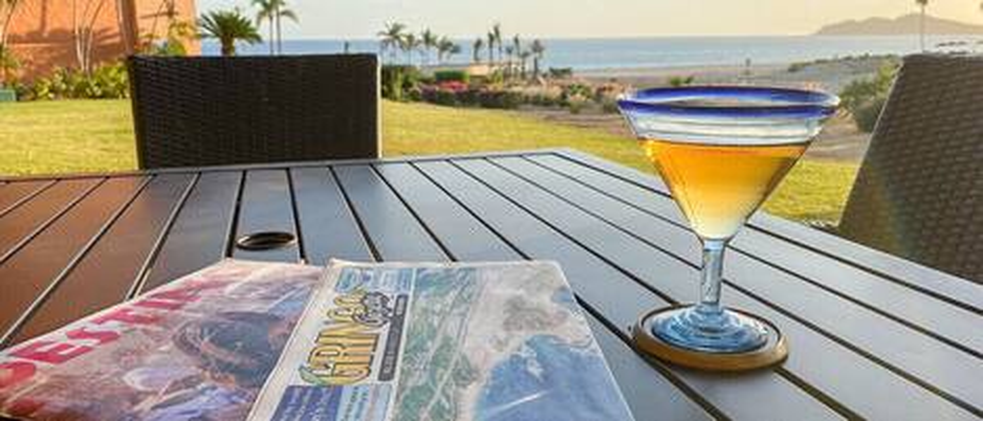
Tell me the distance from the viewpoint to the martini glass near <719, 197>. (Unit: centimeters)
approximately 73.9 centimeters
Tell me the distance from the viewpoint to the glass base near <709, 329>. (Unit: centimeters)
approximately 76.5 centimeters
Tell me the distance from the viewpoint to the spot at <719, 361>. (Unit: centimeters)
approximately 73.1 centimeters
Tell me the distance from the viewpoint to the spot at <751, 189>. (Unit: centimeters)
approximately 73.0 centimeters
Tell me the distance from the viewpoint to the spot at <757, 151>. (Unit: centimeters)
approximately 70.5 centimeters
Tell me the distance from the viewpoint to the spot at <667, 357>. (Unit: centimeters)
approximately 74.1 centimeters
